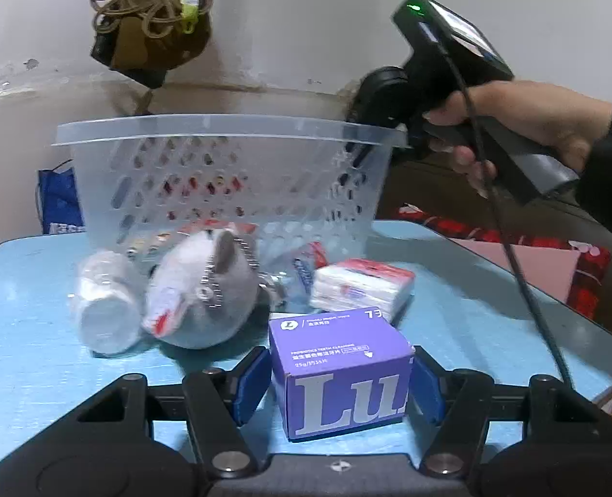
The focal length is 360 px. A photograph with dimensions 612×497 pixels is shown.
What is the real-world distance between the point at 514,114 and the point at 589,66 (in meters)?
0.921

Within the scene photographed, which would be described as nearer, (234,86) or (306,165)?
(306,165)

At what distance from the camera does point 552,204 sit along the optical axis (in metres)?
0.792

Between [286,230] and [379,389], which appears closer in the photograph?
[379,389]

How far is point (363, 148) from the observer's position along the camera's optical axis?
0.257 meters

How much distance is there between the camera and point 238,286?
0.175 metres

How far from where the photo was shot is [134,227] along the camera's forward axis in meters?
0.220

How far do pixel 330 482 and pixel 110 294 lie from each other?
0.510 feet

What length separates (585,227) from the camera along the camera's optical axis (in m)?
0.724

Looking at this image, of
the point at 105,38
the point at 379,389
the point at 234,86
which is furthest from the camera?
the point at 234,86

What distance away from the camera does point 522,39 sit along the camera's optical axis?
0.809 m

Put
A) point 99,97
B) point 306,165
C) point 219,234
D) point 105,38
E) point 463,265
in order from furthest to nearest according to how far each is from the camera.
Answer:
point 99,97
point 105,38
point 463,265
point 306,165
point 219,234

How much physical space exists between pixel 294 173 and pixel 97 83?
0.797 m

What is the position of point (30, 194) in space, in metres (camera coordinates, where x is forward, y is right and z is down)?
(0.703, -0.689, -0.148)

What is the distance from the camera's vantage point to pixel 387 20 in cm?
116.5

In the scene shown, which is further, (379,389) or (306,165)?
(306,165)

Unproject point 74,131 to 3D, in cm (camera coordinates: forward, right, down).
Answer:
(18.3, -14.4, -7.4)

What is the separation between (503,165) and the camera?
0.192 metres

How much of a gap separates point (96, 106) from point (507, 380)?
0.970m

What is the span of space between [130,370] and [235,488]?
0.142 m

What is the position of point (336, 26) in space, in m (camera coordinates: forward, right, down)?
(1.114, 0.090, -0.791)

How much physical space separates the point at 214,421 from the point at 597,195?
20.6cm

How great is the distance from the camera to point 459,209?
3.227 ft
